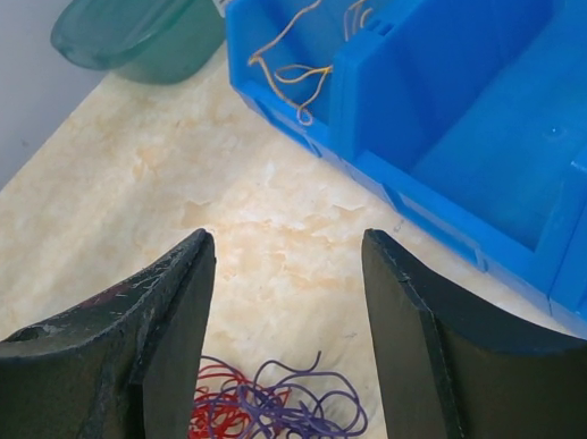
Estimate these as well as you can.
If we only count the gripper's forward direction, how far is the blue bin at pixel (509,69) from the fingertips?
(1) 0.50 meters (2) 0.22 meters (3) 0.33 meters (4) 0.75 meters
2
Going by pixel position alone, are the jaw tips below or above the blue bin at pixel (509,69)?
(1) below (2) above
1
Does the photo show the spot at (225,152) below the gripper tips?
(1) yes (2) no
2
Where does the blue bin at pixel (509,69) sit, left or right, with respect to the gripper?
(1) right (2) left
1
